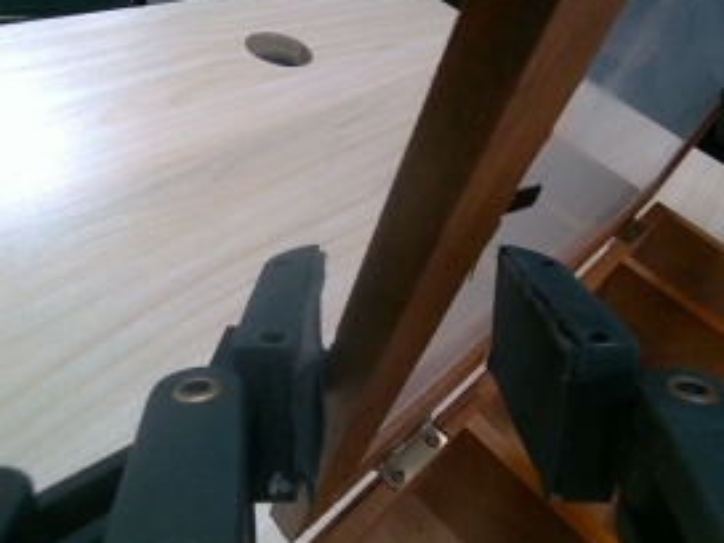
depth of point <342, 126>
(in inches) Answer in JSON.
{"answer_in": 14.3}

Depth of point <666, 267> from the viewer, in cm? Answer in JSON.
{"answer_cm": 29.3}

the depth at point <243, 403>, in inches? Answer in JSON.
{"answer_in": 2.7}

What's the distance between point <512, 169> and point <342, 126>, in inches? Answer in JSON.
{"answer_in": 12.1}

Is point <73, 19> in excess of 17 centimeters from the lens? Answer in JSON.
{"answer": true}

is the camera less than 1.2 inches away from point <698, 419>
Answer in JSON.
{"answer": false}

